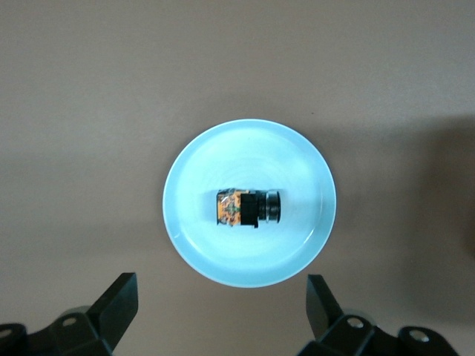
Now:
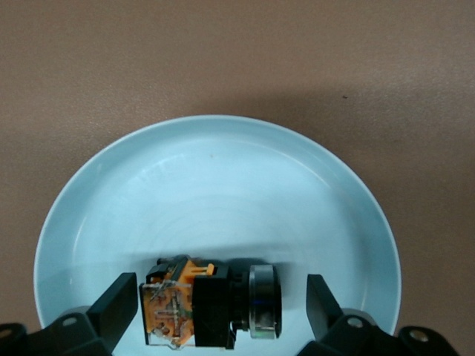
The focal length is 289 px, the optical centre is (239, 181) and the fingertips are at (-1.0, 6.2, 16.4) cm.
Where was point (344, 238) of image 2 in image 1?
[311, 180]
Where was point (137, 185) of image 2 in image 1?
[211, 152]
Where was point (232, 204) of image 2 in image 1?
[257, 162]
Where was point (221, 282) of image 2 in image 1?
[253, 195]
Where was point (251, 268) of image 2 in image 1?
[267, 191]
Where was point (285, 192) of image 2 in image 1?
[282, 157]
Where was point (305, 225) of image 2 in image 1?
[291, 173]
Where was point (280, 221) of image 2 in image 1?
[279, 171]
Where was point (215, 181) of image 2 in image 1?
[249, 150]
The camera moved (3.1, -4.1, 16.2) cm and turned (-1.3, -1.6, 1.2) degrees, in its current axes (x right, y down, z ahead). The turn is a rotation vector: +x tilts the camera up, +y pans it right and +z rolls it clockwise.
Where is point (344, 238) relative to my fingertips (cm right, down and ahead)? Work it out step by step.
Match in image 1: (311, 180)
Lens distortion: small
With the camera's turn undone = (311, 180) rotated by (1.3, 1.6, -1.2) degrees = (320, 172)
Disparity in y = 172 − 238 = -66 px
Pixels from centre = 172 − 181 = -9 px
Depth = (focal length × move down − pixels from centre × move ahead) / disparity = (289 × (-4.1) − (-9) × 16.2) / (-66) = (-1184.9 − (-145.8)) / (-66) = -1039.1 / (-66) = 15.7 cm
Right of the camera = (x − centre x) × depth / focal length = (344 − 239) × 15.7 / 289 = 5.7 cm
Down from the camera = (y − centre y) × depth / focal length = (238 − 181) × 15.7 / 289 = 3.1 cm
From the fingertips = (right, down, depth) − fingertips = (5.7, 3.1, 15.7) − (-1.0, 6.2, 16.4) = (6.7, -3.1, -0.7) cm
Between the fingers? no
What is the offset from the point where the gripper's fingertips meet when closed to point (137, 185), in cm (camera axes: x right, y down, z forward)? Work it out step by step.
Match in image 1: (211, 152)
Lens distortion: small
With the camera's turn undone = (211, 152) rotated by (1.3, 1.6, -1.2) degrees = (218, 146)
Disparity in x = 218 − 137 = 81 px
Pixels from centre = 218 − 239 = -21 px
Depth = (focal length × move right − pixels from centre × move ahead) / disparity = (289 × 3.1 − (-21) × 16.2) / 81 = (895.9 − (-340.2)) / 81 = 1236.1 / 81 = 15.3 cm
Right of the camera = (x − centre x) × depth / focal length = (137 − 239) × 15.3 / 289 = -5.4 cm
Down from the camera = (y − centre y) × depth / focal length = (185 − 181) × 15.3 / 289 = 0.2 cm
From the fingertips = (right, down, depth) − fingertips = (-5.4, 0.2, 15.3) − (-1.0, 6.2, 16.4) = (-4.4, -6.0, -1.1) cm
Between the fingers? no
